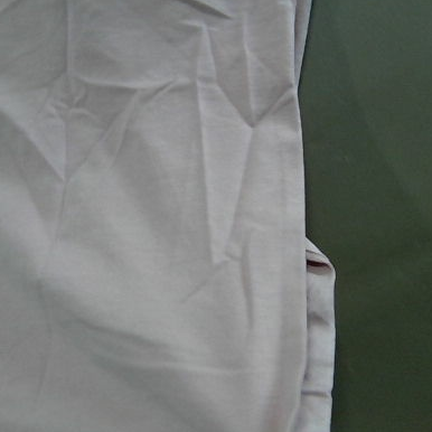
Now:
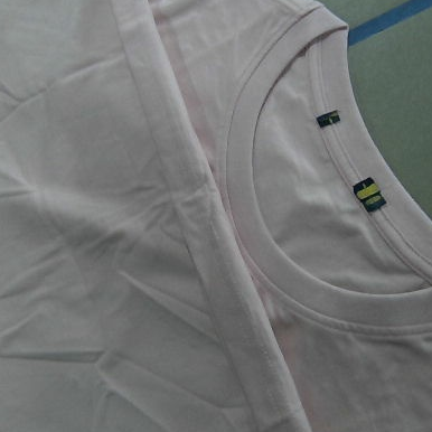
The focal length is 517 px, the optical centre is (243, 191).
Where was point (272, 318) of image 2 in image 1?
out of view
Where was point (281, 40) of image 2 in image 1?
out of view
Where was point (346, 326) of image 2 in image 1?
out of view
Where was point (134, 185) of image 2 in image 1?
out of view
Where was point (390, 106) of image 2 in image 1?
out of view
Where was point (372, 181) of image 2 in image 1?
out of view
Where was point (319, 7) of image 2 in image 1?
out of view
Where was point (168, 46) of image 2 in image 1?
out of view
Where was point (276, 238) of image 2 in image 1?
out of view
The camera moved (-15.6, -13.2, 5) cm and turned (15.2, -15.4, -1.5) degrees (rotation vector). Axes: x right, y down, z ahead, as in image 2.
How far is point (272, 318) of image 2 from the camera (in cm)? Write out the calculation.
Same point in image 1: out of view, so can't triangulate
Depth by eye ~ 27.7 cm
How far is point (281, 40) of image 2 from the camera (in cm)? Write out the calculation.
Same point in image 1: out of view, so can't triangulate
Depth by eye ~ 31.4 cm
